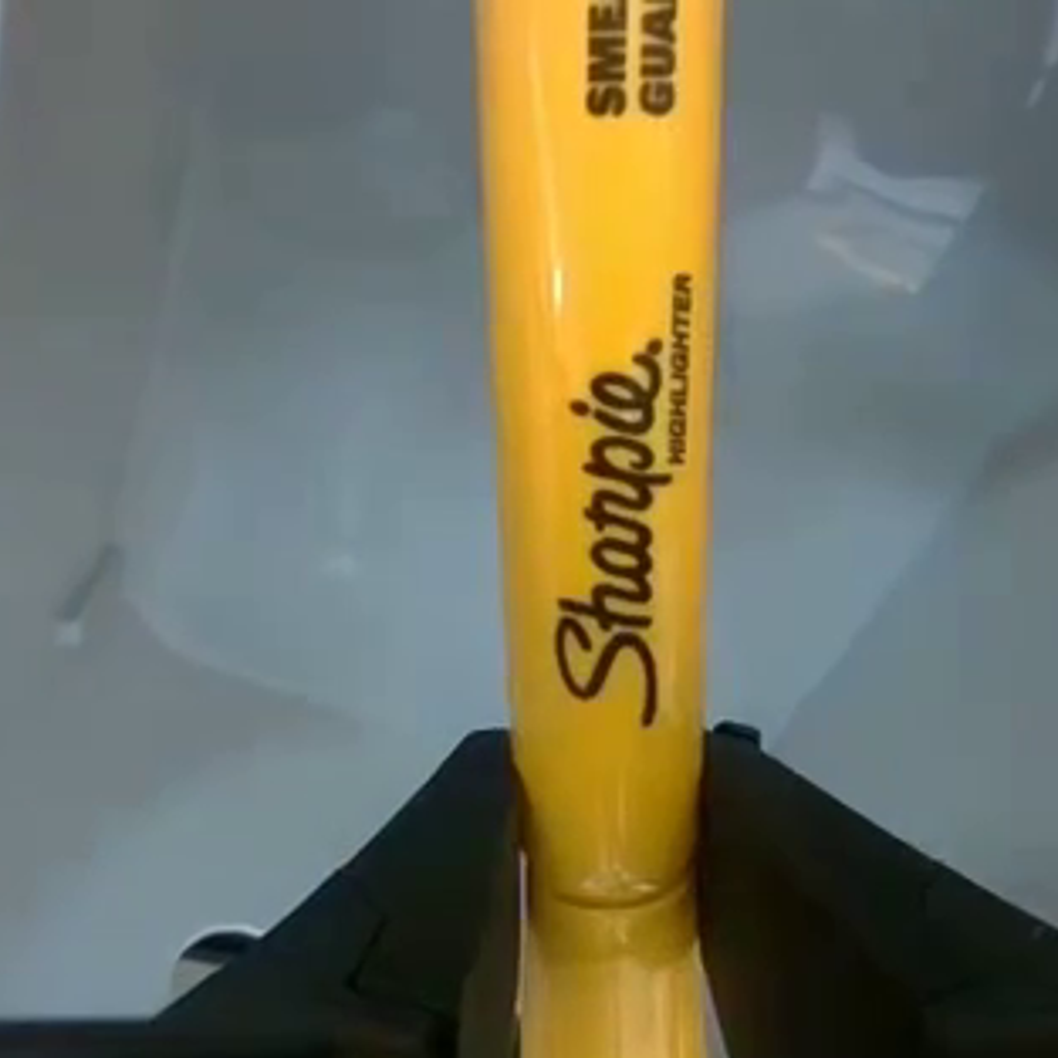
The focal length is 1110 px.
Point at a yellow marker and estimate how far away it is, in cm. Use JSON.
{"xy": [596, 65], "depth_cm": 7.4}
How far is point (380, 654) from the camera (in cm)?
19.7
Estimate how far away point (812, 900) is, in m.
0.075
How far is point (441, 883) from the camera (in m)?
0.074
